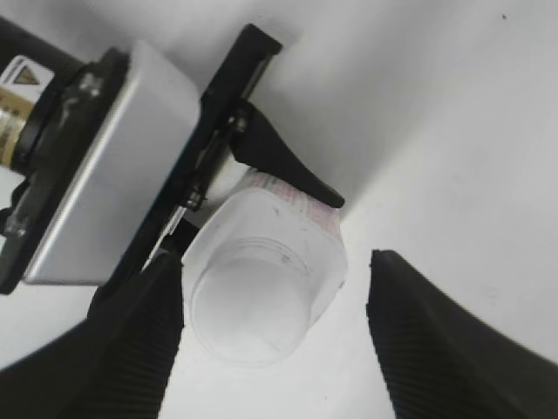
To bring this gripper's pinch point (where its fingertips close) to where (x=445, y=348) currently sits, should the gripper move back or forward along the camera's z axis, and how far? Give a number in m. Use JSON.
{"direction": "back", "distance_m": 0.047}

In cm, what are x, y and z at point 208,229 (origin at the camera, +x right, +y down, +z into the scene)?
(-2.7, 1.3, 15.7)

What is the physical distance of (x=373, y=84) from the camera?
23.6cm

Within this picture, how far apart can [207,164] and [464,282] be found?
0.544ft

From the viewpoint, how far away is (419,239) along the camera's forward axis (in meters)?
0.251

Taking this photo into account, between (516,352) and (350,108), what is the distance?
18.3 cm

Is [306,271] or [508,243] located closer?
[306,271]

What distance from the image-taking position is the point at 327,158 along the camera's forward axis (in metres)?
0.247

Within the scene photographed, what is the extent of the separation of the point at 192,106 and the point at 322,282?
0.076m

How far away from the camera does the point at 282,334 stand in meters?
0.132

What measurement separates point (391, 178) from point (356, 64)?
67 mm

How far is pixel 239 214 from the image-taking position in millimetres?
154

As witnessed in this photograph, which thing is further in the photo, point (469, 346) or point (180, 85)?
point (180, 85)

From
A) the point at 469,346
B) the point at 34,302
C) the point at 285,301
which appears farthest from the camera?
the point at 34,302

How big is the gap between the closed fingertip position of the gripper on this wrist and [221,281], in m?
0.020

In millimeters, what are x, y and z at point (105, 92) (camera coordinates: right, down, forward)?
(-44, -26, 109)

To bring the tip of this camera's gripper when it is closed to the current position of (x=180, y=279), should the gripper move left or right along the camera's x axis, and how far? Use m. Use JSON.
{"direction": "left", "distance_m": 0.026}

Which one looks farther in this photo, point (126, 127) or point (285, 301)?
point (285, 301)

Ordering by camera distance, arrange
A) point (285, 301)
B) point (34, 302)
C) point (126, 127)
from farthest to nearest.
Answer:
point (34, 302) → point (285, 301) → point (126, 127)

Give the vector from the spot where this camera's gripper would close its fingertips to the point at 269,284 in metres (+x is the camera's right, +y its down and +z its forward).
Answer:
(-0.002, 0.002, 0.010)

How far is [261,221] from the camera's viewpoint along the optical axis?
15.2cm

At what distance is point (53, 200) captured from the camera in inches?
4.48

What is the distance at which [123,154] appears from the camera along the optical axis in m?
0.112

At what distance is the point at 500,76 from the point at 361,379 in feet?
0.645

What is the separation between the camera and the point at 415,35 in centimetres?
22.8

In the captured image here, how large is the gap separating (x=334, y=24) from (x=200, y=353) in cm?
21.8

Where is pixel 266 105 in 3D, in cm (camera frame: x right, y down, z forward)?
(-0.8, -5.1, 24.5)
